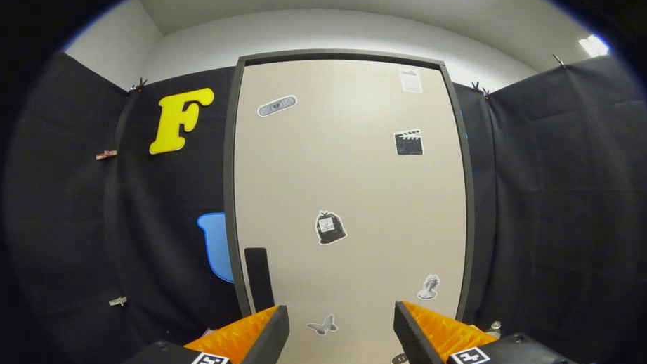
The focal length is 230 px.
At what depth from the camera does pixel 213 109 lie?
844 mm

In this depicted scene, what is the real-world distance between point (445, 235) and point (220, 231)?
75.7 centimetres

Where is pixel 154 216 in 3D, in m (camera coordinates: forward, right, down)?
(0.741, -0.686, 0.132)

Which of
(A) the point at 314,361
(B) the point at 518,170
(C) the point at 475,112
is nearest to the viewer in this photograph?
(A) the point at 314,361

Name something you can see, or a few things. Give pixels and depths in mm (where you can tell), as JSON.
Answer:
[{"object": "black cloth wall", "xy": [558, 214]}, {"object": "dark vertical handle", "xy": [258, 277], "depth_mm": 300}, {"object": "shoe cabinet", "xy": [349, 228], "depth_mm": 310}]

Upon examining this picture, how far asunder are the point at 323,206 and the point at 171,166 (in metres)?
0.782

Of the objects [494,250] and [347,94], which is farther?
[494,250]

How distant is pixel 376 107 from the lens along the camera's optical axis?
1.099 ft

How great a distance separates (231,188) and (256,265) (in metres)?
0.133

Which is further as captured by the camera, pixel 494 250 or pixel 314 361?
pixel 494 250

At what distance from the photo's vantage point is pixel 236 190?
318mm

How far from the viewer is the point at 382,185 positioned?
31.7cm

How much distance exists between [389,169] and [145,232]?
3.091 feet

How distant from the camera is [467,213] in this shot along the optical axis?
312mm

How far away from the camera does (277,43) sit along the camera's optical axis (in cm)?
95.1

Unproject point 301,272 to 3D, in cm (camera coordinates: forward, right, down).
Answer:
(30.2, -3.3, 14.5)

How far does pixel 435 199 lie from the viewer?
31.4 cm

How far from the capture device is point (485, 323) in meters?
0.781
